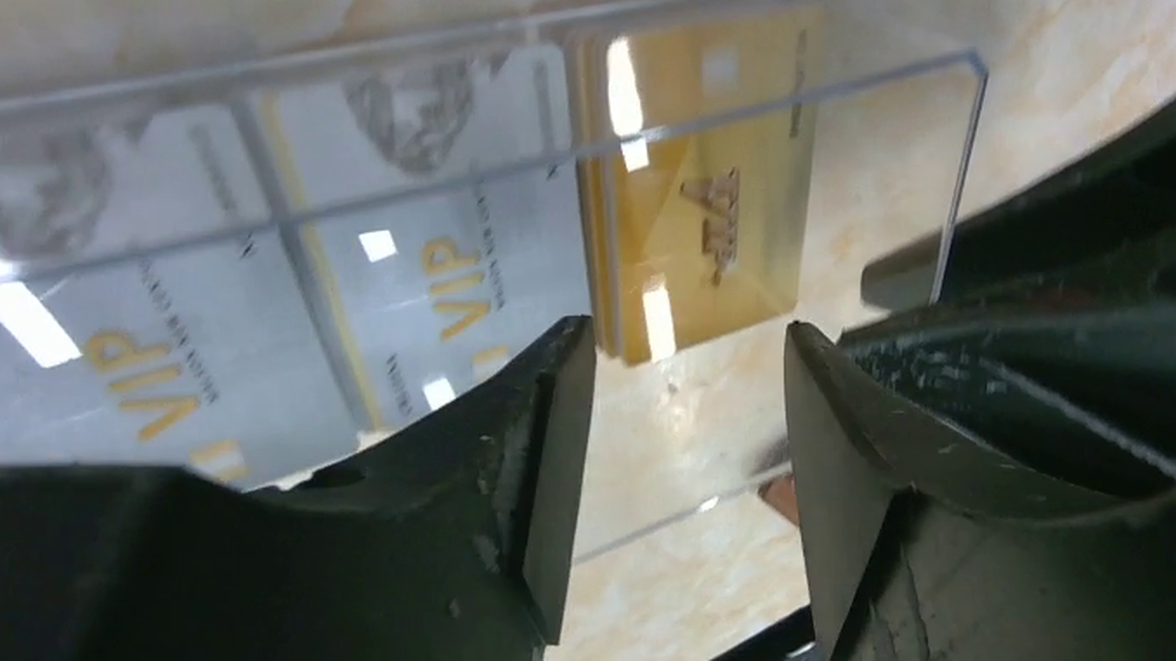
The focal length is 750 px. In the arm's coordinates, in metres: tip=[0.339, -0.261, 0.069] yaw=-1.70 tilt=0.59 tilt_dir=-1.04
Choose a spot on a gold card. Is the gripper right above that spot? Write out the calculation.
Gold card: pixel (694, 200)
Spot straight below the gripper: (607, 254)
Gap right in the picture ≈ 0.023 m
Gap up in the picture ≈ 0.009 m
Picture right, in the arm's axes = (cos(yaw), sin(yaw)) = (cos(-1.70), sin(-1.70)) = (-0.129, -0.992)
Picture up, in the arm's axes = (-sin(yaw), cos(yaw)) = (0.992, -0.129)
Move = gap right × picture right + gap up × picture up = 0.023 × (-0.129, -0.992) + 0.009 × (0.992, -0.129) = (0.006, -0.024) m
Target = tip + move = (0.339, -0.261) + (0.006, -0.024) = (0.345, -0.285) m
Distance to move = √(0.006² + (-0.024)²) = 0.025 m
Lined up (within 0.02 m)? 0.025 ≥ 0.02, so no
